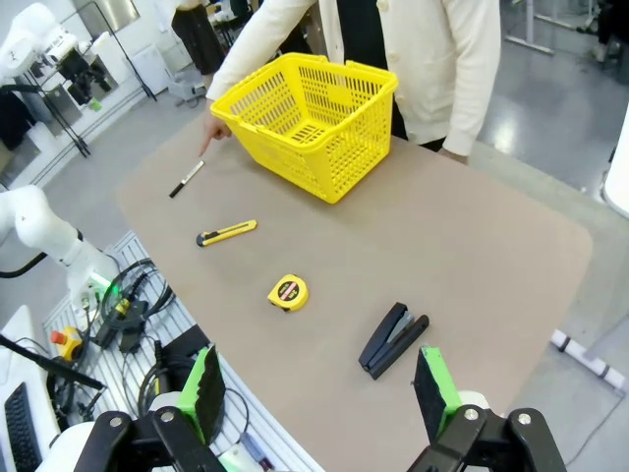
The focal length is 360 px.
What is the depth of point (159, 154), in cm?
105.9
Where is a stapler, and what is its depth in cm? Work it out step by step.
Location: (398, 329)
Edges: (378, 326), (403, 350)
Span in the image = √((403 - 378)² + (350 - 326)²) = 35 px
Physical span ≈ 5.1 cm
Depth = focal length × physical span / span in the image = 360 × 5.1 / 35 = 52.5 cm
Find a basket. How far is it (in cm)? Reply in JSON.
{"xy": [311, 117], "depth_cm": 89.4}
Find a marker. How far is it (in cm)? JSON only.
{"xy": [187, 179], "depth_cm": 92.0}
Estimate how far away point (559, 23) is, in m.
2.679
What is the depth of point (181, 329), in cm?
82.2
